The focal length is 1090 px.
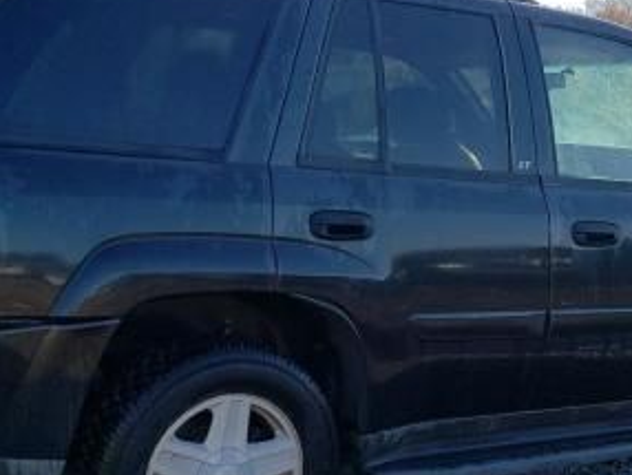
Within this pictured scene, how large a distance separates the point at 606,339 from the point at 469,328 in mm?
633

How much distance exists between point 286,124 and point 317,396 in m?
0.85

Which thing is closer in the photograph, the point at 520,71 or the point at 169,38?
the point at 169,38

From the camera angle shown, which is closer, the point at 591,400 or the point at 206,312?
the point at 206,312

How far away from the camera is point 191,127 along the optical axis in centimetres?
326

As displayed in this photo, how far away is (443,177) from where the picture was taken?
3.61 m

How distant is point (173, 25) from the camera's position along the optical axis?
3327mm

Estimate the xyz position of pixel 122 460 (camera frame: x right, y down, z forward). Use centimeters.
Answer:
(-56, 64, 311)

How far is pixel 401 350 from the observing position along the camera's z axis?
3524 mm

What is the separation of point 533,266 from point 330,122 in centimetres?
88

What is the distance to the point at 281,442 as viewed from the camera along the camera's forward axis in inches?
134

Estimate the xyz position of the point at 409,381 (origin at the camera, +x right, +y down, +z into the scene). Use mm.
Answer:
(313, 479, 3587)

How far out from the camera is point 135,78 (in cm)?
323

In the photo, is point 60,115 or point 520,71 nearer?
point 60,115

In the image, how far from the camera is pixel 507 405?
3831 millimetres

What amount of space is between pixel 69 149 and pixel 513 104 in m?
1.61

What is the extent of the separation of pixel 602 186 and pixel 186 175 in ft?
5.28

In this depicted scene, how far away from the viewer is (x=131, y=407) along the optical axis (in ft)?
10.3

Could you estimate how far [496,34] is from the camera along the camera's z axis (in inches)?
154

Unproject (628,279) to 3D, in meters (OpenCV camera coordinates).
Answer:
(1.14, 0.15, 3.94)

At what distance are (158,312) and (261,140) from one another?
607 millimetres
